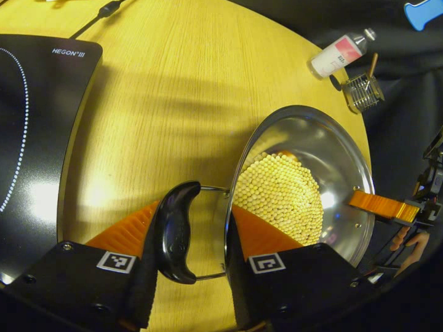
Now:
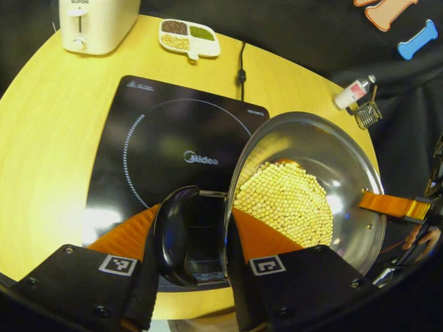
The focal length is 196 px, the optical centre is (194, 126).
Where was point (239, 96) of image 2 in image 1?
[98, 40]
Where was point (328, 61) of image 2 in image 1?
[302, 10]
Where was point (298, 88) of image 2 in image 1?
[239, 36]
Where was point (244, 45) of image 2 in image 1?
out of view
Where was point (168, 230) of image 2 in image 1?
on the gripper
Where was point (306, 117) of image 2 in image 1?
moved
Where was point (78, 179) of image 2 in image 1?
out of view
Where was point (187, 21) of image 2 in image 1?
out of view
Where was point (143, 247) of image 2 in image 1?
on the gripper
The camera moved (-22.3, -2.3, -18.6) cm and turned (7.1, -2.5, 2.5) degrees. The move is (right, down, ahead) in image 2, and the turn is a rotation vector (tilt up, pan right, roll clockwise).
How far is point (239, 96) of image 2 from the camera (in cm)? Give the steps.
Match in image 1: (98, 40)
Lens distortion: too large to triangulate
Estimated depth ≈ 42.1 cm
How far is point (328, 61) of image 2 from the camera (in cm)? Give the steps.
Match in image 1: (302, 10)
Lens distortion: too large to triangulate
Estimated depth ≈ 54.3 cm
